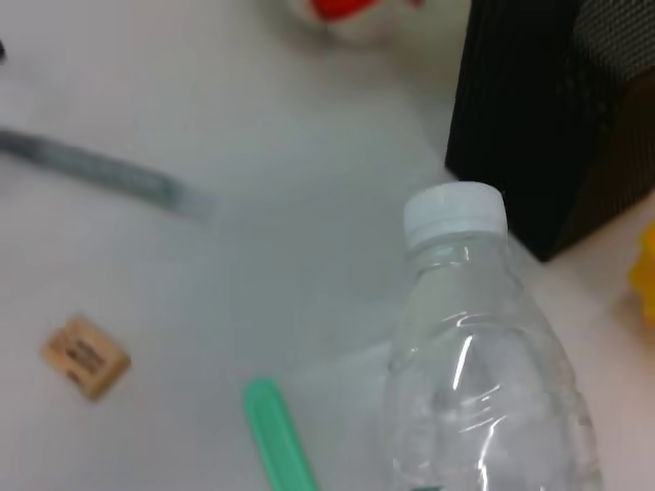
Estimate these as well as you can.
Figure out whether the surface at (605,256) or the surface at (10,176) is nearer the camera.
The surface at (605,256)
am i right that the surface at (638,117) is further from camera than the surface at (63,199)
Nope
What's the camera's distance to the surface at (288,461)? Round it. Spell it out.
Twenty-four centimetres
So how far away from us is the surface at (39,397) in this picture? Round it. Spell it out.
Twenty-seven centimetres
How far is the surface at (288,461) to the surface at (63,199)? Round it. Spell it out.
Eighteen centimetres
What is the distance between the camera and the surface at (127,255)? Round it. Spell it out.
Thirty centimetres
